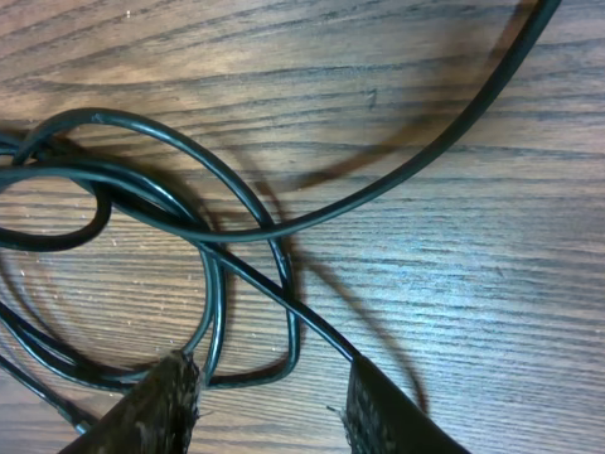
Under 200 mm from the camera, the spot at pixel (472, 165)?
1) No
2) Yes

2

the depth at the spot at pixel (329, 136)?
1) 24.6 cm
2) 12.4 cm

2

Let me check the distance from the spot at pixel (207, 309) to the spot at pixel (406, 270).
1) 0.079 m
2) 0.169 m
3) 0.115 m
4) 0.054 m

1

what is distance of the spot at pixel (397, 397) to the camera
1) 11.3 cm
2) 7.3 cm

2

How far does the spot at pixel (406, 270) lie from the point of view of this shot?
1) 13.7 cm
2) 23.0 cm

1

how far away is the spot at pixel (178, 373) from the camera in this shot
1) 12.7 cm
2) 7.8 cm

2

